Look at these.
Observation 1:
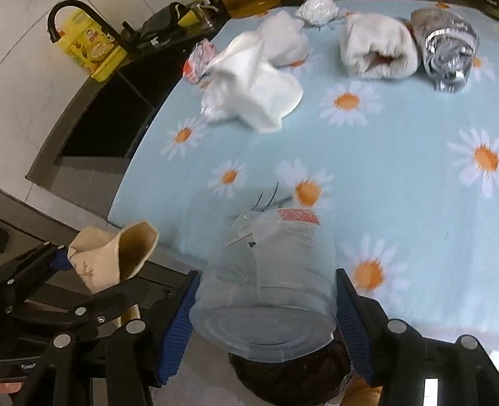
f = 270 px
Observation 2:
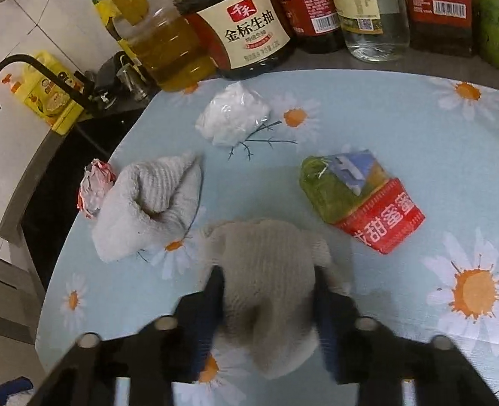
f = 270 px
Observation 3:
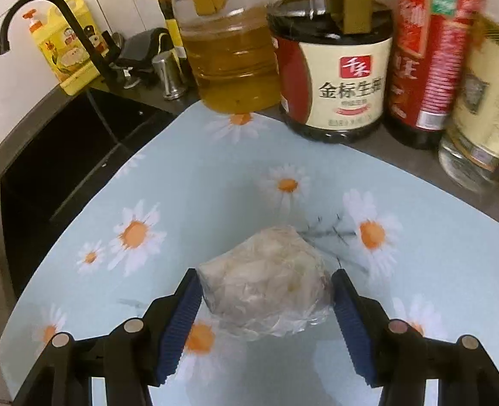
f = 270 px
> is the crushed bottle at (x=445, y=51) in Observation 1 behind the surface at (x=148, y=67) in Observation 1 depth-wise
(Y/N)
N
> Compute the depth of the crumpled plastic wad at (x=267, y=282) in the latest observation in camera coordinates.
Its depth is about 3.8 in.
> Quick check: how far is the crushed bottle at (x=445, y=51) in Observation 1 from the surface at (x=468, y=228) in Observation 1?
Just about 5.6 in.
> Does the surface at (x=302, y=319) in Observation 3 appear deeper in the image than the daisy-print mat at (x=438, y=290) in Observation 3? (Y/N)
N
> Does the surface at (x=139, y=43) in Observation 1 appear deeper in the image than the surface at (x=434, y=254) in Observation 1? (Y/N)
Y
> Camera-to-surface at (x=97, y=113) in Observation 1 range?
It's roughly 24.3 in from the lens.
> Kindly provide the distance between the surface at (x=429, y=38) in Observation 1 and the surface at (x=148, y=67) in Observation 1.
Around 25.3 in, point to point.
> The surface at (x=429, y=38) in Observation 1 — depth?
Roughly 5.8 in.
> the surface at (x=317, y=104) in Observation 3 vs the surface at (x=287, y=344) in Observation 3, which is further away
I think the surface at (x=317, y=104) in Observation 3.
